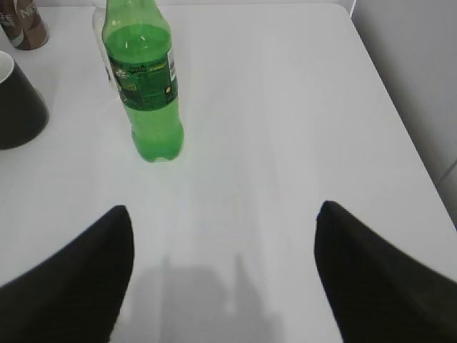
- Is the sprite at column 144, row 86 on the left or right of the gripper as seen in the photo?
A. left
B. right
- A.
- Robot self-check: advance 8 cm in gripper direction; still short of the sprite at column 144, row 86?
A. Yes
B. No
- A.
